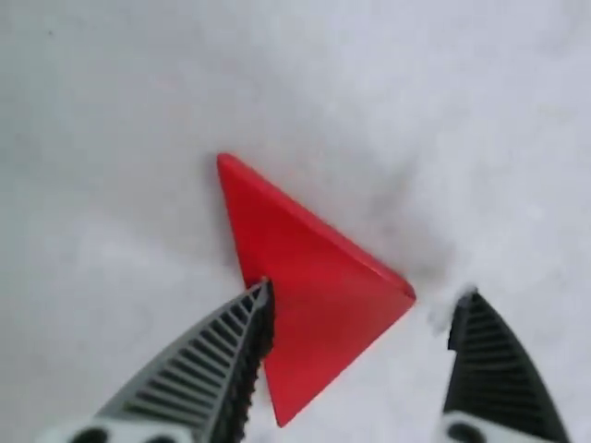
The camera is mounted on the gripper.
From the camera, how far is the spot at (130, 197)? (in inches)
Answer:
4.2 inches
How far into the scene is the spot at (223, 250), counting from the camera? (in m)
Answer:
0.115 metres
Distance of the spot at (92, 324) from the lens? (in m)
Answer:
0.130 metres
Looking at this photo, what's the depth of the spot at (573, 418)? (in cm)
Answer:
15.2 centimetres
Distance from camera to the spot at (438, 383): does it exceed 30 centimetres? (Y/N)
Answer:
N
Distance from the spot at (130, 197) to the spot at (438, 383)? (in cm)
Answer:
11.5 centimetres
